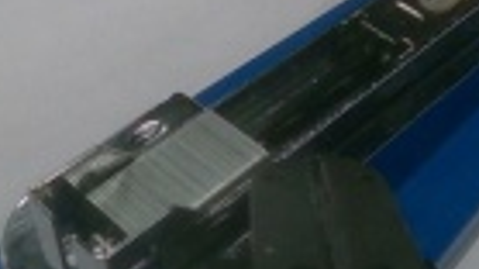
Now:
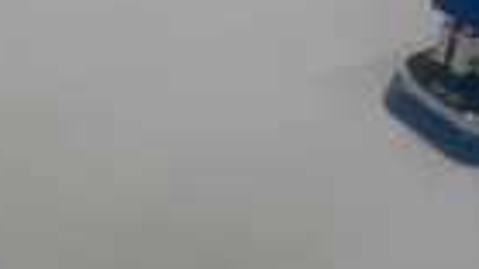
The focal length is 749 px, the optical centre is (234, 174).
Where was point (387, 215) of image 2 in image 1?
out of view
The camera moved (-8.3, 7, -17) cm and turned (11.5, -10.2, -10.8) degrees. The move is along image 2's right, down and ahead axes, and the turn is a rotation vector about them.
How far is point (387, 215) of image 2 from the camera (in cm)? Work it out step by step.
Same point in image 1: out of view, so can't triangulate
Estimated depth: about 24.4 cm
